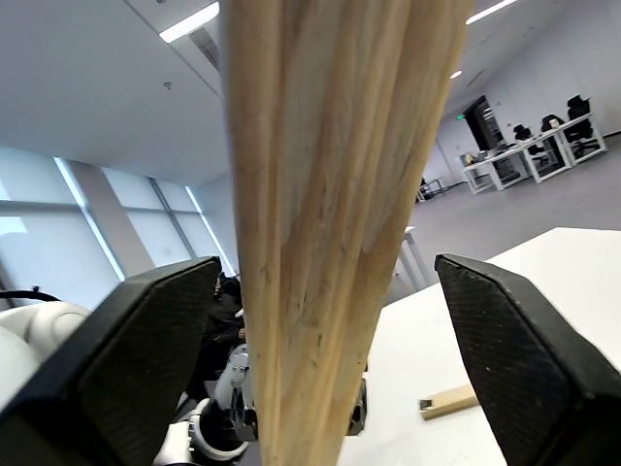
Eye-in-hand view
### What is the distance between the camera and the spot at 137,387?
About 2.3 inches

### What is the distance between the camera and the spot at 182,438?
About 12.4 inches

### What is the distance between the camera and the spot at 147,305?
About 2.5 inches

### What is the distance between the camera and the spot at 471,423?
About 12.8 inches

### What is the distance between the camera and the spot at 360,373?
About 4.2 inches

